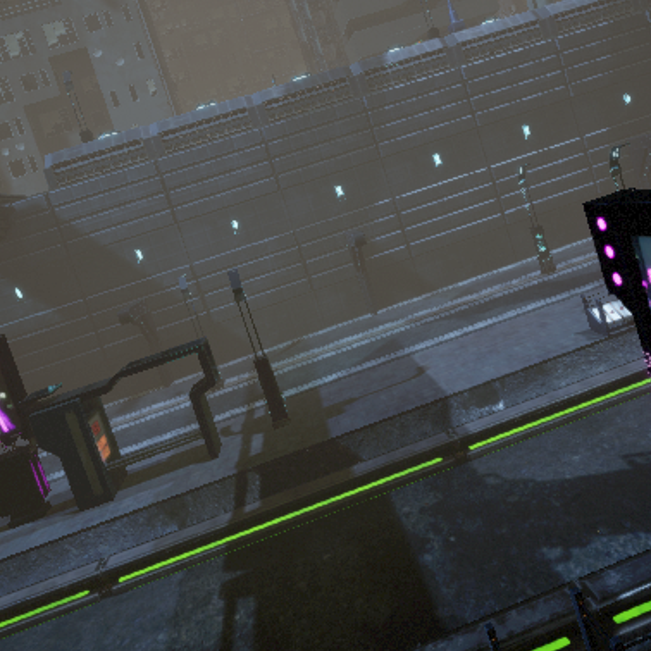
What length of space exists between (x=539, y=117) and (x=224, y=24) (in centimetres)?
4655

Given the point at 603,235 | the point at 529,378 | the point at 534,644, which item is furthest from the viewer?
the point at 529,378

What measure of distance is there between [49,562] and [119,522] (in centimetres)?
213

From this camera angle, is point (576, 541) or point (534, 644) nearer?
point (534, 644)

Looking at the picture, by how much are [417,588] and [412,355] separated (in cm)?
1125

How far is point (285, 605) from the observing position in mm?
13139

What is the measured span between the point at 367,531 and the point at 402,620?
3.12 meters

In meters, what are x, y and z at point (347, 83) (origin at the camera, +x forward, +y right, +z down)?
(29.70, 1.25, -13.89)

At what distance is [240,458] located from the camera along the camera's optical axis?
18.5 metres

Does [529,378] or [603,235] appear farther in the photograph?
[529,378]

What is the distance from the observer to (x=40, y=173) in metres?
42.0

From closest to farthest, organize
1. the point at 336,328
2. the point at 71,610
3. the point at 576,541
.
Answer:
the point at 576,541
the point at 71,610
the point at 336,328

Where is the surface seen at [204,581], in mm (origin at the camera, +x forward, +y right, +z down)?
(15016, -2994, 6186)

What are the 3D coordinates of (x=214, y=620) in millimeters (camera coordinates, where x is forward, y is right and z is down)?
(13479, -2430, 6361)

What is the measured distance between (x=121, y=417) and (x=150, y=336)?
4471mm

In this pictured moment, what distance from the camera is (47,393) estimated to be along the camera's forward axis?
18.2 meters

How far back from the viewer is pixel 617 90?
101 feet

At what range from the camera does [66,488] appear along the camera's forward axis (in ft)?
69.8

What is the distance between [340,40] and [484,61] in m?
19.8

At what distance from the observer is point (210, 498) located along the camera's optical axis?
17506 mm

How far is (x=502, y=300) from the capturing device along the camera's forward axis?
25810 millimetres

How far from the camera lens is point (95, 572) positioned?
15.7 metres

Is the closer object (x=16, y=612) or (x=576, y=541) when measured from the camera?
(x=576, y=541)
